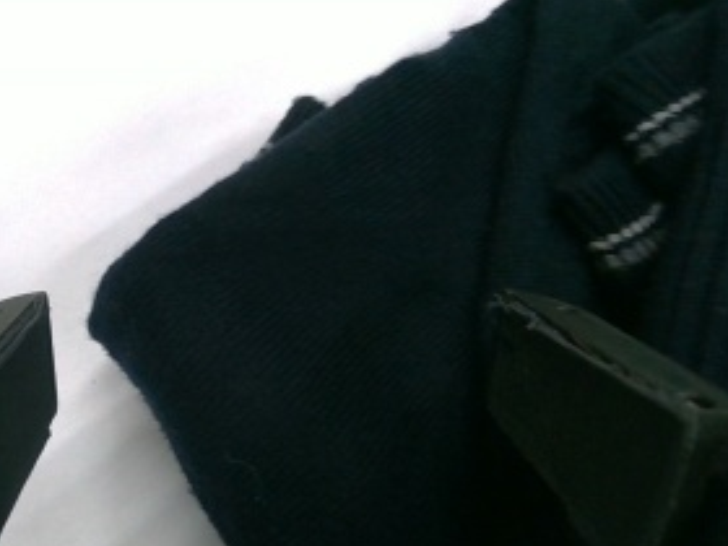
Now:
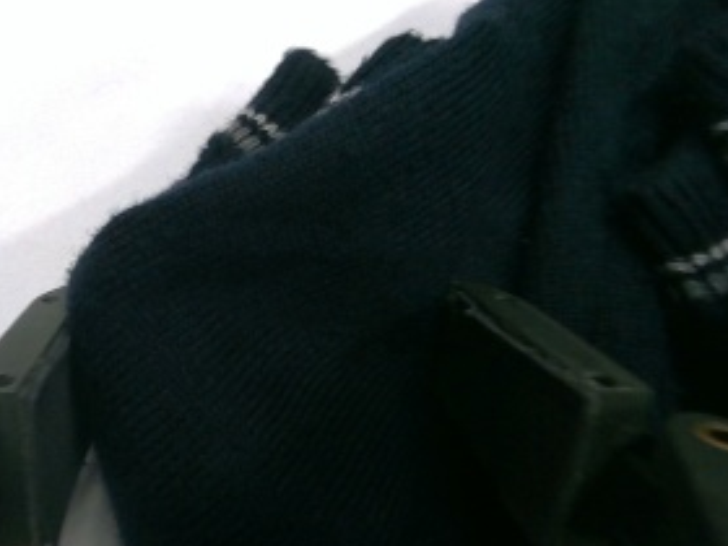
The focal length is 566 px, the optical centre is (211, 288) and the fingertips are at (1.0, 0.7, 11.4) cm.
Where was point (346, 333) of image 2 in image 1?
[350, 300]
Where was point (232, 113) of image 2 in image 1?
[257, 146]
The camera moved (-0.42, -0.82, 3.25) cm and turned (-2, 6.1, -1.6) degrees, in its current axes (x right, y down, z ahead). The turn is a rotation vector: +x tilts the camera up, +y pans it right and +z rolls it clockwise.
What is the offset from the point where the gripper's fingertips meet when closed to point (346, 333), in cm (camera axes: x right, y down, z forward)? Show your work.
In image 1: (350, 300)
Lens distortion: small
Without the rotation = (350, 300) rotated by (2, -6.1, 1.6) degrees = (287, 283)
Shift in x = 287 - 346 = -59 px
Pixels from centre = 287 - 211 = 76 px
Depth = (focal length * move right - pixels from centre * move ahead) / shift = (566 * (-0.42) - 76 * 3.25) / (-59) = (-237.72 - 247) / (-59) = -484.72 / (-59) = 8.2 cm
Right of the camera = (x - centre x) * depth / focal length = (346 - 211) * 8.2 / 566 = 2.0 cm
Down from the camera = (y - centre y) * depth / focal length = (333 - 288) * 8.2 / 566 = 0.7 cm
Offset = (right, down, depth) - fingertips = (2.0, 0.7, 8.2) - (1.0, 0.7, 11.4) = (1.0, 0.0, -3.2) cm
Is that point where the fingertips would close? maybe
